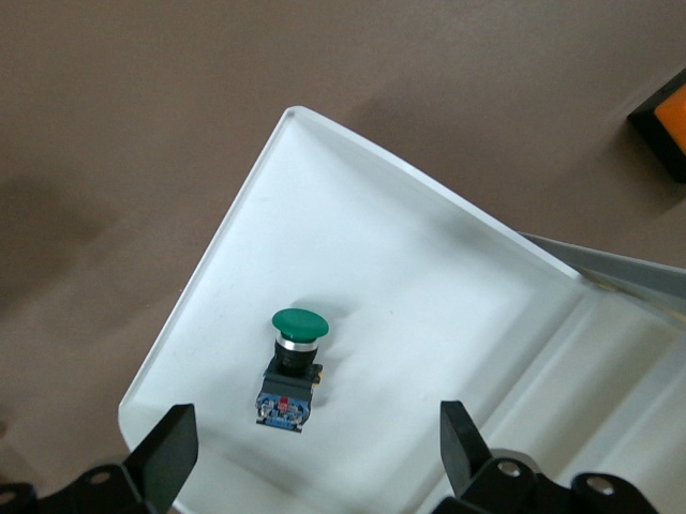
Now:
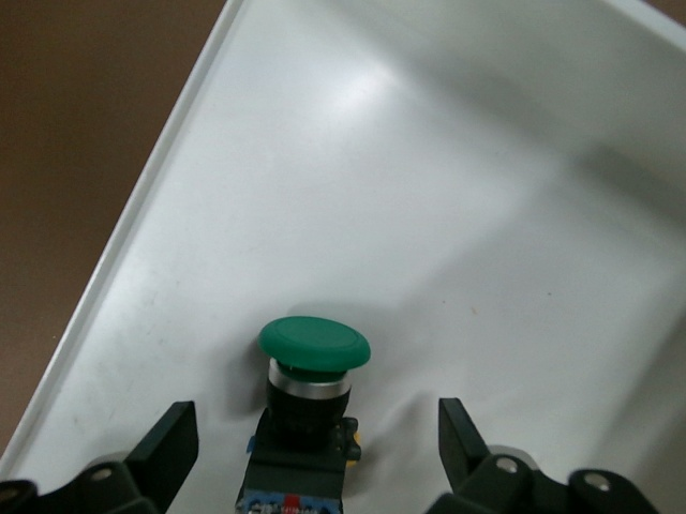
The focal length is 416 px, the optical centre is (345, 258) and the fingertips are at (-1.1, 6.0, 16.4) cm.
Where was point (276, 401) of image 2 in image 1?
[278, 350]
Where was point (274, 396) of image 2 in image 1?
[278, 348]
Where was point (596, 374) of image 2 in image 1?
[466, 348]
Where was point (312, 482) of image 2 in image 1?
[295, 392]
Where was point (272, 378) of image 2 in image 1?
[278, 339]
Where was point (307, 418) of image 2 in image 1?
[294, 360]
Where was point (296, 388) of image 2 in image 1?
[289, 345]
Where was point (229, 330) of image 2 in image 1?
[257, 309]
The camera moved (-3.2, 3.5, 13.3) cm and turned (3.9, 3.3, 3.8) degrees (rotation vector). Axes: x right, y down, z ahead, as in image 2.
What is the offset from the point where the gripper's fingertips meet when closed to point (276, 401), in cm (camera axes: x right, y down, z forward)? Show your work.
Same point in image 1: (278, 350)
Lens distortion: small, but the point shifts too little to triangulate reliably
Depth ~ 15.1 cm
Right of the camera = (x - centre x) * depth / focal length = (276 - 345) * 15.1 / 416 = -2.5 cm
Down from the camera = (y - centre y) * depth / focal length = (401 - 258) * 15.1 / 416 = 5.2 cm
Offset = (right, down, depth) - fingertips = (-2.5, 5.2, 15.1) - (-1.1, 6.0, 16.4) = (-1.4, -0.8, -1.3) cm
Between the fingers? yes
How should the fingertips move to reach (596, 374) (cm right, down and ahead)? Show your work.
Same point in image 1: (466, 348)
Lens distortion: small
Corrected for the turn = (466, 348) rotated by (-3.9, -3.3, -3.8) degrees = (449, 369)
Disparity in x = 449 - 596 = -147 px
Pixels from centre = 449 - 345 = 104 px
Depth = (focal length * move right - pixels from centre * move ahead) / disparity = (416 * (-3.2) - 104 * 13.3) / (-147) = (-1331.2 - 1383.2) / (-147) = -2714.4 / (-147) = 18.5 cm
Right of the camera = (x - centre x) * depth / focal length = (596 - 345) * 18.5 / 416 = 11.2 cm
Down from the camera = (y - centre y) * depth / focal length = (374 - 258) * 18.5 / 416 = 5.2 cm
Offset = (right, down, depth) - fingertips = (11.2, 5.2, 18.5) - (-1.1, 6.0, 16.4) = (12.3, -0.8, 2.1) cm
Between the fingers? no
